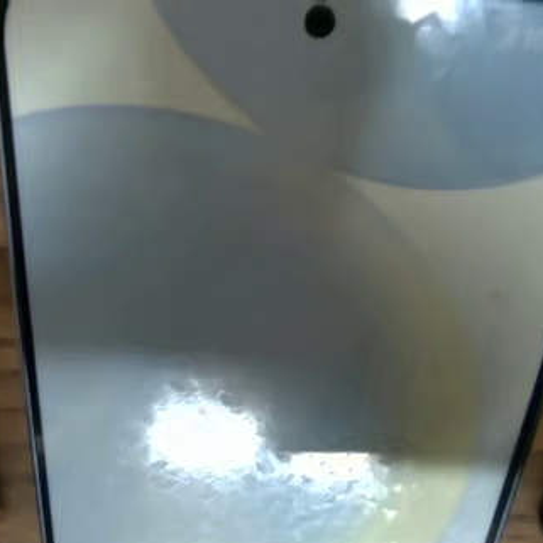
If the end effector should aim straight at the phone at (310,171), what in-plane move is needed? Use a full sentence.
For the TCP to aim directly at the phone, the required in-plane correction is 0.8 centimeters right and 5.6 centimeters up.
